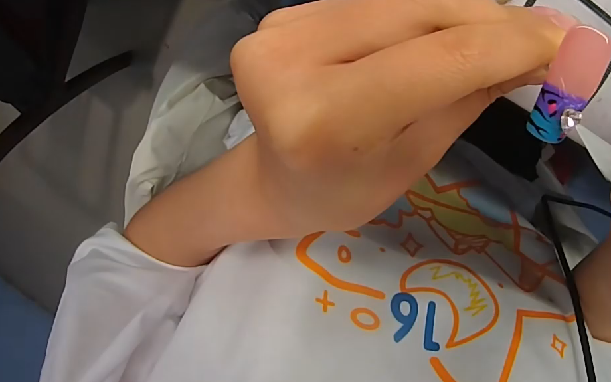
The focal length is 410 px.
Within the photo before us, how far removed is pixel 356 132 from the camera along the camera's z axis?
81 mm

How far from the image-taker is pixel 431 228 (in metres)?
0.260

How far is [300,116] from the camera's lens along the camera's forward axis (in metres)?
0.081

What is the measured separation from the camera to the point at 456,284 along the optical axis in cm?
22.2

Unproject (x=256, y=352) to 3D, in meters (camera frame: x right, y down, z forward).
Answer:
(-0.025, 0.074, 0.177)

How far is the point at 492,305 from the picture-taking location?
212 mm

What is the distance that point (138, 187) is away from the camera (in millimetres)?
340

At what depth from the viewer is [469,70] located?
76 millimetres

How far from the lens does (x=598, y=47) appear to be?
6.9 centimetres

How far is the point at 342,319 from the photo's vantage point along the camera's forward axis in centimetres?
19.1
